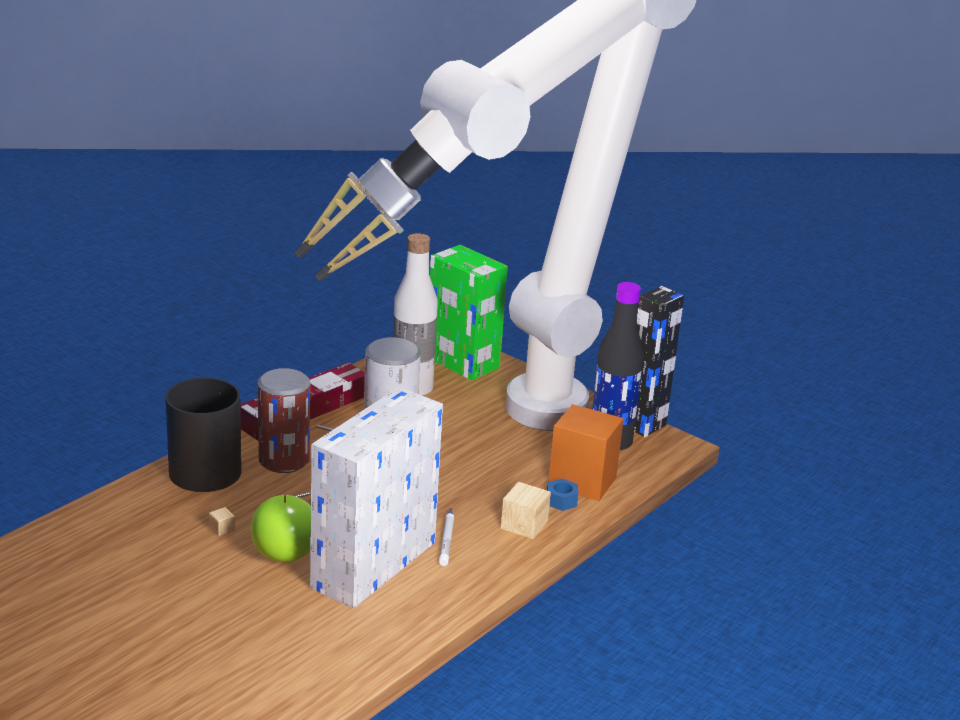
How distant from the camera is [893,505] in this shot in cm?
326.7

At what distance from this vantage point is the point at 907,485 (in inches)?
131.54

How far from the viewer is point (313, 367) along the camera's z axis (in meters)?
3.644

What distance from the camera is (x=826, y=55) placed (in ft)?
16.388

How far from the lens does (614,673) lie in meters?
2.728

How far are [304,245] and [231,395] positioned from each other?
0.258 m

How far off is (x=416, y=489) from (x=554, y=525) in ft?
0.717

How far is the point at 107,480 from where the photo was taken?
10.397 ft

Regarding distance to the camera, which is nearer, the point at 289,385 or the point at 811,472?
the point at 289,385

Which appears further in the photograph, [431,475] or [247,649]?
[431,475]

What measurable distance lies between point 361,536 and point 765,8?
11.859ft

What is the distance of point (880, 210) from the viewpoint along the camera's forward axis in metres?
4.739

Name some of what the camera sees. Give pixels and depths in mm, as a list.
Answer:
- nut [563, 494]: 1921 mm
- can [284, 420]: 1919 mm

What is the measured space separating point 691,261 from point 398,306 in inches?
91.96

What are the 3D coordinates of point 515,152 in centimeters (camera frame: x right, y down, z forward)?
(11.6, -67.9, 498.9)

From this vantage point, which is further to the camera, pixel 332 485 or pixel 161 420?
pixel 161 420

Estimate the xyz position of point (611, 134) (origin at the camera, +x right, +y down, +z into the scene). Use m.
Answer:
(0.168, -0.288, 1.946)

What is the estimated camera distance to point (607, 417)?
1953 mm
